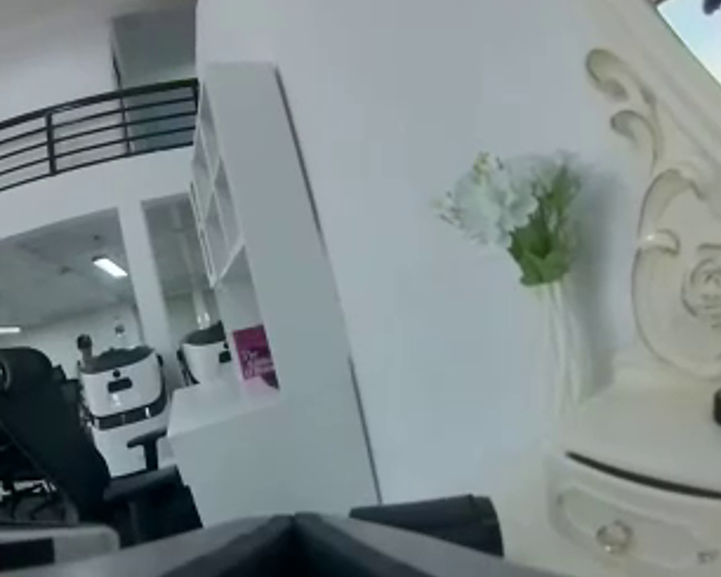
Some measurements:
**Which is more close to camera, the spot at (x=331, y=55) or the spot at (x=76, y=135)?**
The spot at (x=331, y=55)

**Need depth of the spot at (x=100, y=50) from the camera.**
Roughly 2.92 meters

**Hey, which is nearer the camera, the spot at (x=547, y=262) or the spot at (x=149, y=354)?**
The spot at (x=547, y=262)

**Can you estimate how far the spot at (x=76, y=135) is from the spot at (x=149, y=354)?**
Roughly 2.36 meters

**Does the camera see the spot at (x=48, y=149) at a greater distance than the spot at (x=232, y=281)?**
Yes

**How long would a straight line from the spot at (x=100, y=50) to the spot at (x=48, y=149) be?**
Roughly 1.36 meters

